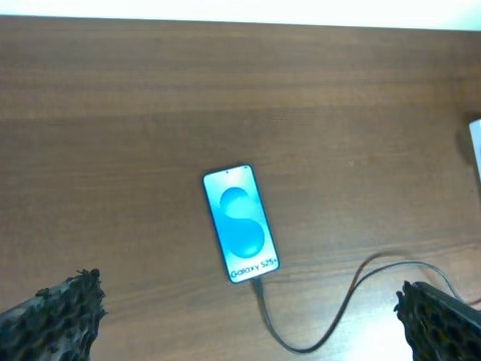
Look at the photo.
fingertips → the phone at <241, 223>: 0.372 m.
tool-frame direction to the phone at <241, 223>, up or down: Down.
